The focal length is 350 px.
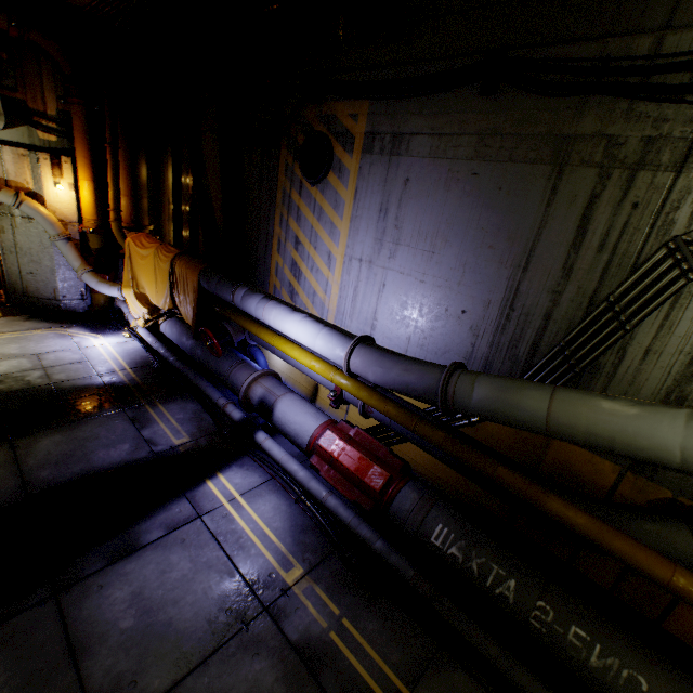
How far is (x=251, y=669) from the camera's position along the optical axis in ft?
10.6

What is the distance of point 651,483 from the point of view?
371 cm

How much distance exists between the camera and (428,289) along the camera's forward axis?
16.7 ft

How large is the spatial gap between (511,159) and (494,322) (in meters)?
1.93

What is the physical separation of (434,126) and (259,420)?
565 centimetres

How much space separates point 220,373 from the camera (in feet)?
23.7

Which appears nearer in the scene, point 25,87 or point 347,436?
point 347,436

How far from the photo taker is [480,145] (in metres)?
4.28

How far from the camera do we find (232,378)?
6945 millimetres

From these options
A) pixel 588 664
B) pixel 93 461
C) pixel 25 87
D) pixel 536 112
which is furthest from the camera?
pixel 25 87

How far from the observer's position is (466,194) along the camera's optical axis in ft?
14.7

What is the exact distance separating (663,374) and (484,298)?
196 centimetres

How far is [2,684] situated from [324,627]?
8.98ft

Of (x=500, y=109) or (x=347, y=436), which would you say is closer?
(x=500, y=109)

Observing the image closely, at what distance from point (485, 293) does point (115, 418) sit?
21.0 ft

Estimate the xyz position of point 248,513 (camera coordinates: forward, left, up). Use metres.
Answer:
(4.78, 1.35, -2.31)

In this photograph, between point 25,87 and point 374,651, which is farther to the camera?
point 25,87

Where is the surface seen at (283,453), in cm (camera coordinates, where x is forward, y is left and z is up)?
(555, 102, -171)

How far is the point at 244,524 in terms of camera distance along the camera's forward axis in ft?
15.1

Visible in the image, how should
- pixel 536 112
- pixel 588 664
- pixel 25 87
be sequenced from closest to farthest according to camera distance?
1. pixel 588 664
2. pixel 536 112
3. pixel 25 87

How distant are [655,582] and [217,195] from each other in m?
9.86

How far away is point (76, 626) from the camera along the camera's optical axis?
10.9 ft

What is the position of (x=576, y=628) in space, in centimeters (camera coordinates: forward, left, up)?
(338, -225, -275)
